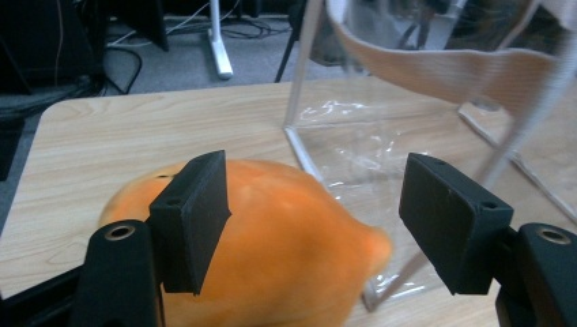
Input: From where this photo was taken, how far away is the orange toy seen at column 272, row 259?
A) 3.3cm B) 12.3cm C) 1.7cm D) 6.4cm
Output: B) 12.3cm
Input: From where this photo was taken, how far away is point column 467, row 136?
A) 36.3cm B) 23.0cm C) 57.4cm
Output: A) 36.3cm
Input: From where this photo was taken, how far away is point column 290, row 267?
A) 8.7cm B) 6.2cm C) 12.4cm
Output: C) 12.4cm
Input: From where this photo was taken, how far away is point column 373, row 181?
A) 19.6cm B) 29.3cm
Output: B) 29.3cm
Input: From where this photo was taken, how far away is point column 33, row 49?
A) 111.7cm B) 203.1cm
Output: A) 111.7cm
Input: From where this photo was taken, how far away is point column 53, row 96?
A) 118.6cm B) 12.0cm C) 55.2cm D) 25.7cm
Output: A) 118.6cm
